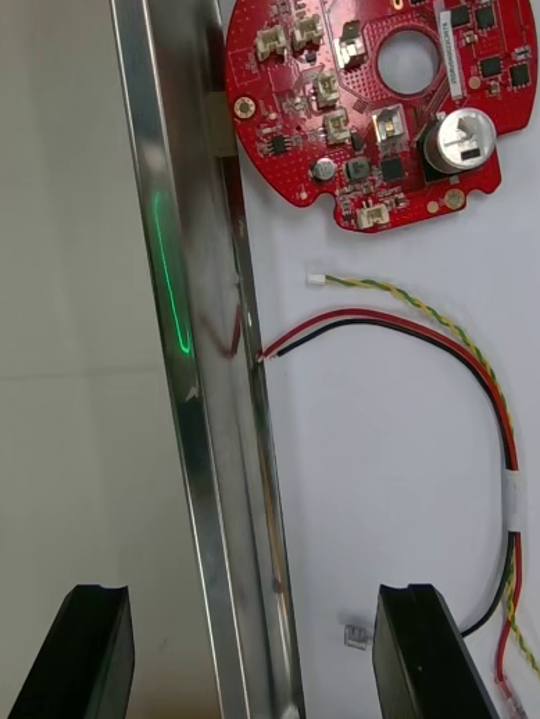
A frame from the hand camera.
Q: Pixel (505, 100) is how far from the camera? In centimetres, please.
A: About 15.9 cm.
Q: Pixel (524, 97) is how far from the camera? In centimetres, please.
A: About 15.8 cm.
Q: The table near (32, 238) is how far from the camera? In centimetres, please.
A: About 19.5 cm.
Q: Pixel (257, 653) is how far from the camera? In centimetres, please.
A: About 20.4 cm.
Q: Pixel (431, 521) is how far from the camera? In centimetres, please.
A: About 20.2 cm.
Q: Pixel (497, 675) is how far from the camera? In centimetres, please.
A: About 21.5 cm.
